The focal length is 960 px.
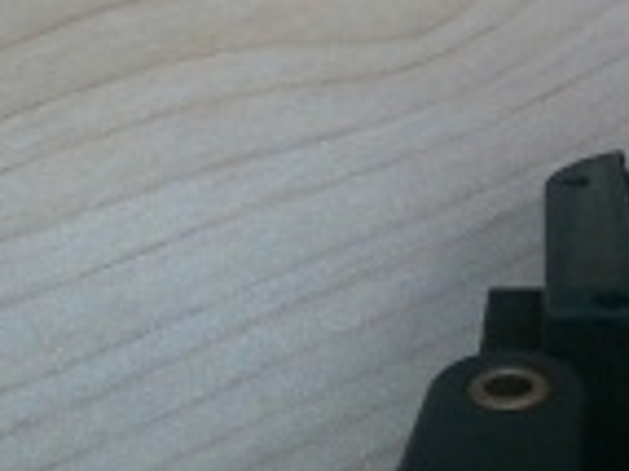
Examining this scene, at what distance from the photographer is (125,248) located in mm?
125

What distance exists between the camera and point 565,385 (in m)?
0.069

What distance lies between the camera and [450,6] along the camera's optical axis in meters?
0.129

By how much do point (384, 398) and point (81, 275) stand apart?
40 millimetres

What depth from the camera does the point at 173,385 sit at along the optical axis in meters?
0.117

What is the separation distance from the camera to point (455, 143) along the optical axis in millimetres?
121

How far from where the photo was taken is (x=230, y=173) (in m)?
0.126

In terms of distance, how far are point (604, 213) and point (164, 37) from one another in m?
0.073

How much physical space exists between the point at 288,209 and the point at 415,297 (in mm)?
20

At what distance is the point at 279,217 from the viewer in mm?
122

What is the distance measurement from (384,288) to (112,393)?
0.108 ft

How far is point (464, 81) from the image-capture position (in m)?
0.124

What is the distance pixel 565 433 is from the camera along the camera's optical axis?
0.064 metres

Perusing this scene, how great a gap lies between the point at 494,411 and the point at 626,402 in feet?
0.044

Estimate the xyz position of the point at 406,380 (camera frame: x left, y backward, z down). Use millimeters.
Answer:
(-11, -110, 17)

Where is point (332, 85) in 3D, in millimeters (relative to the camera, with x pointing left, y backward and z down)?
(-3, -128, -20)

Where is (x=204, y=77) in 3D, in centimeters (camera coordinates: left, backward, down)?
(1.4, -13.3, -2.1)

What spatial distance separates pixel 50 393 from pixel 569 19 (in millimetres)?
79
